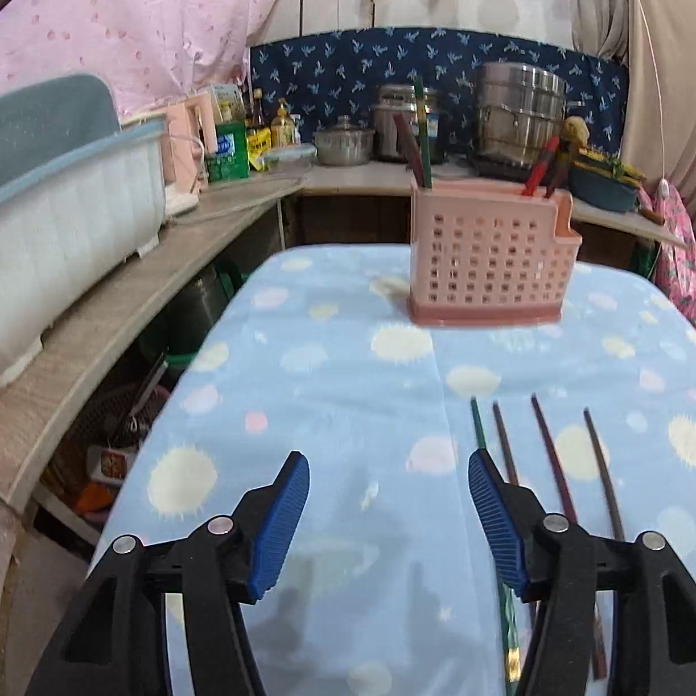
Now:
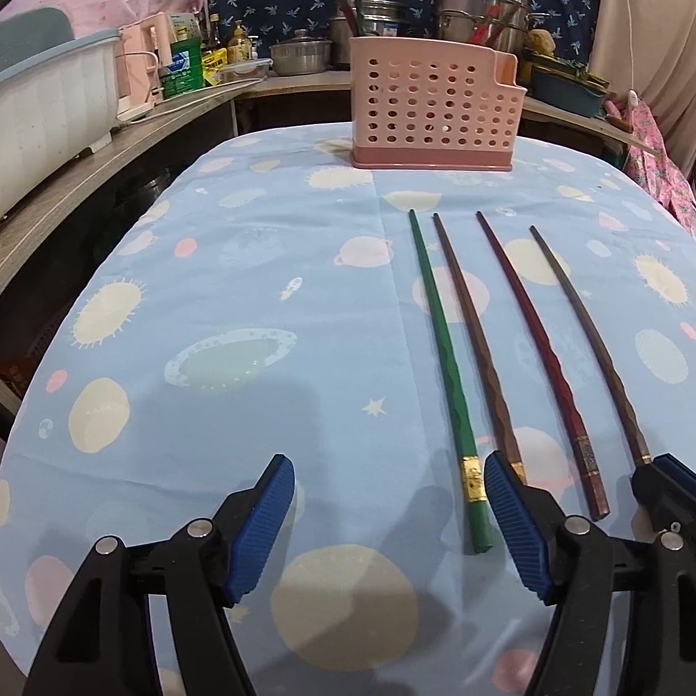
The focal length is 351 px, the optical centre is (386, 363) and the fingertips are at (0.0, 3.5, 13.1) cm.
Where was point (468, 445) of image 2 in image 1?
[512, 640]
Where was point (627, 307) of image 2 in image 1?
[654, 486]
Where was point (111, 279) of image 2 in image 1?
[179, 439]
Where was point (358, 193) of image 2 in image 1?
[421, 371]
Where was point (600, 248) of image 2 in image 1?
[639, 421]
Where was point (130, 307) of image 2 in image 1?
[207, 484]
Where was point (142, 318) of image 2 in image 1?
[221, 499]
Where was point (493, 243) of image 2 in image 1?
[545, 436]
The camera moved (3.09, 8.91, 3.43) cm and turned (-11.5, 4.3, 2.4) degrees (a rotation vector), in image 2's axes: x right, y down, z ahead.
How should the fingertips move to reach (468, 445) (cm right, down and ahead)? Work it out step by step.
Same point in image 1: (512, 640)
Lens distortion: too large to triangulate
Estimated depth ≈ 14.4 cm
Right of the camera ≈ 3.5 cm
Down from the camera ≈ 3.5 cm
From the fingertips = (right, down, depth) − fingertips = (3.5, 3.5, 14.4) − (0.0, 3.5, 13.1) = (3.5, 0.0, 1.3) cm
Is that point where the fingertips would close? maybe
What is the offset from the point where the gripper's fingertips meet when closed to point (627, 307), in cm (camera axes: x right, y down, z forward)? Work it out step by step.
Same point in image 1: (654, 486)
Lens distortion: too large to triangulate
Estimated depth ≈ 20.9 cm
Right of the camera ≈ 17.5 cm
Down from the camera ≈ -4.1 cm
From the fingertips = (right, down, depth) − fingertips = (17.5, -4.1, 20.9) − (0.0, 3.5, 13.1) = (17.5, -7.6, 7.8) cm
Is that point where the fingertips would close? no
